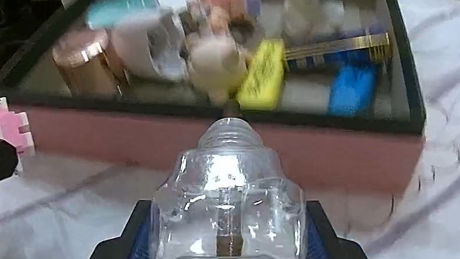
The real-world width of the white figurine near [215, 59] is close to 0.04 metres.
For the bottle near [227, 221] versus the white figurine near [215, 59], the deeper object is the white figurine.
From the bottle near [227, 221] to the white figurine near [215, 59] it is 0.14 metres.
